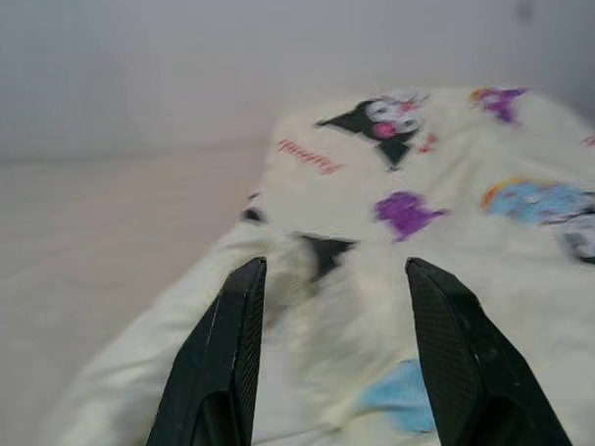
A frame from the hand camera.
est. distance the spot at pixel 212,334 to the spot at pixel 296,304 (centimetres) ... 31.9
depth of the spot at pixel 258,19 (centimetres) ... 83.3
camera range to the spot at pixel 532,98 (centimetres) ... 78.4
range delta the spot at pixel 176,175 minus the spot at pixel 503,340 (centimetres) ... 83.4
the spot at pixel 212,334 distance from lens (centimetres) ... 7.6
